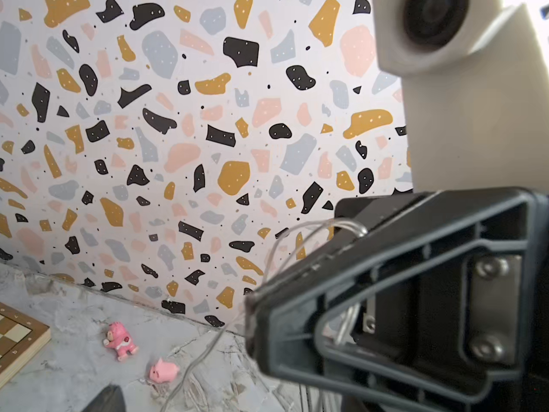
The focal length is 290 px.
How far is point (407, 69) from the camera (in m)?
0.101
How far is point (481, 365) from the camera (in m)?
0.080
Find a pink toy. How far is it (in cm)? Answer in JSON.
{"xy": [116, 340], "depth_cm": 50.8}
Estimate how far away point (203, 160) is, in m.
0.507
